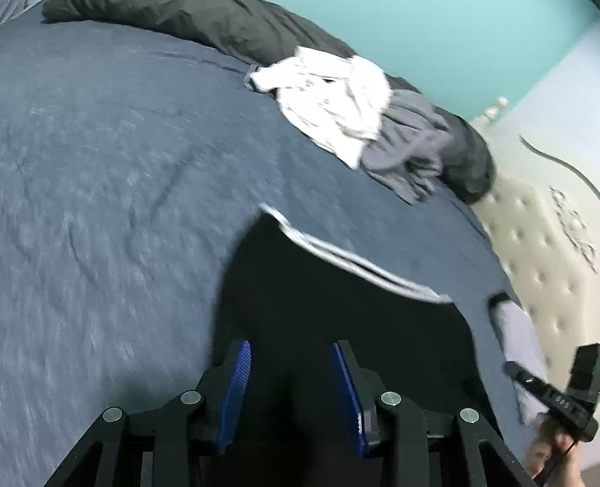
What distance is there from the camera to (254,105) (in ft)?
1.553

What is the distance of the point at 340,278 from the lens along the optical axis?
284 millimetres

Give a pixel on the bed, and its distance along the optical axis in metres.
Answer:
[68, 193], 0.170 metres

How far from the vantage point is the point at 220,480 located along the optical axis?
0.118 meters

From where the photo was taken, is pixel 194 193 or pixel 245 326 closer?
pixel 245 326

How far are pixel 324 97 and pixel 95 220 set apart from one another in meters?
0.552

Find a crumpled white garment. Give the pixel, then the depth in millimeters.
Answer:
[332,102], 566 millimeters

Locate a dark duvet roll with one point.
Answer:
[183, 14]

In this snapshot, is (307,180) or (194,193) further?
(307,180)

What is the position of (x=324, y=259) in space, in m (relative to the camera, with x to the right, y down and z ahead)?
(0.025, 0.016, 0.285)

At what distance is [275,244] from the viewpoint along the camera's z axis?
265 mm

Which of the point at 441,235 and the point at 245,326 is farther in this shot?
the point at 441,235

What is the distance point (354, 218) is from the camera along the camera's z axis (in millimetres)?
424

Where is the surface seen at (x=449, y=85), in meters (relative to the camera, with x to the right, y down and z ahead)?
(0.669, -0.731, 0.941)

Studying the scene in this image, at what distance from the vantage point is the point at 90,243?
0.537ft

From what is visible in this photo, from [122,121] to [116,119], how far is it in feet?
0.035

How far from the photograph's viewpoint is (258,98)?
0.504 metres

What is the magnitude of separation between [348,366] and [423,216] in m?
0.645

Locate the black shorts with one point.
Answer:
[332,308]

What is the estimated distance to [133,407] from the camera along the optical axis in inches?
4.87

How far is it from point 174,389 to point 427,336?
0.304 meters
